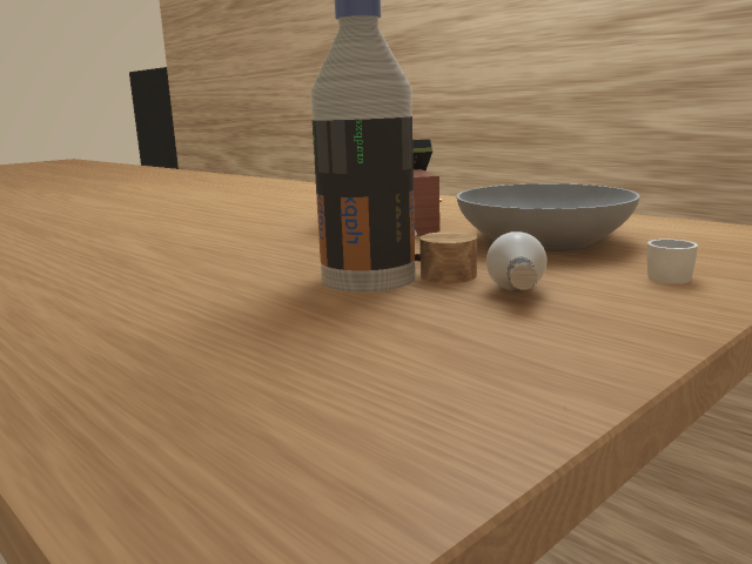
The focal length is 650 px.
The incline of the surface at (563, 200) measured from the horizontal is 56 deg.
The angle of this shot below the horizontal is 15 deg.
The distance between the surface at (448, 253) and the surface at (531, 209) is 0.090 m.
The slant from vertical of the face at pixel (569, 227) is 35 deg.
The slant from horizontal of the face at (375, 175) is 90 deg.
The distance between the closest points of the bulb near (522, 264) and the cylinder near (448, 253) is 0.018 m.
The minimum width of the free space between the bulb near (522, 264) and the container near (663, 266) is 0.074 m.
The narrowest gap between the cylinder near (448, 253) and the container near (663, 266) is 0.115 m.
